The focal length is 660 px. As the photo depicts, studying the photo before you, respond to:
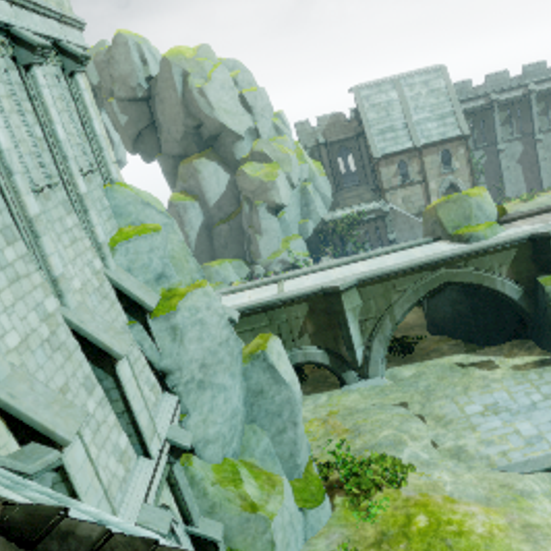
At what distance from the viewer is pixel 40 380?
10.9m

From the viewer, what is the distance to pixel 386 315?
28698mm

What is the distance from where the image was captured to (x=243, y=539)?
1586cm

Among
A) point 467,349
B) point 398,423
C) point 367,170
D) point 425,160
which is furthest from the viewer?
point 367,170

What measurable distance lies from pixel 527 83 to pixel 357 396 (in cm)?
4518

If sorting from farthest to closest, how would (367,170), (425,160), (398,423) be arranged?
1. (367,170)
2. (425,160)
3. (398,423)

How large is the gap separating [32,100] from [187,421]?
25.7 ft

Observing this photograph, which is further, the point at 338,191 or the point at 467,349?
the point at 338,191

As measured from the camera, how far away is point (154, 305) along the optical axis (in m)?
16.0

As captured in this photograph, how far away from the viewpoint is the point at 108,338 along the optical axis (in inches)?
510

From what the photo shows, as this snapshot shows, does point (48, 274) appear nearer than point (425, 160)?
Yes

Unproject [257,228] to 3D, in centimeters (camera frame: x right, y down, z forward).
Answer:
(-107, -359, 5671)

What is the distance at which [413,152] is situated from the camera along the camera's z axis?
2322 inches

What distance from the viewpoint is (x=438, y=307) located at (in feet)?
105

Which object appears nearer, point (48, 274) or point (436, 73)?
point (48, 274)

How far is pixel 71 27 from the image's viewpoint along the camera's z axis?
19.0 m

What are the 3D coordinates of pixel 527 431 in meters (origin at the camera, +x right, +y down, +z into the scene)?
(8.92, 5.52, 21.93)

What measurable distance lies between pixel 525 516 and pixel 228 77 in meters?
49.2

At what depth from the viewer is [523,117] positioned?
2466 inches

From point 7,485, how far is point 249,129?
55687 millimetres

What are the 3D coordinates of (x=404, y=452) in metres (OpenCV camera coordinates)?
(4.59, 6.22, 22.21)

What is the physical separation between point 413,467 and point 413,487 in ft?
4.02

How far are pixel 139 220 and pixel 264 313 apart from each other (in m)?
11.2
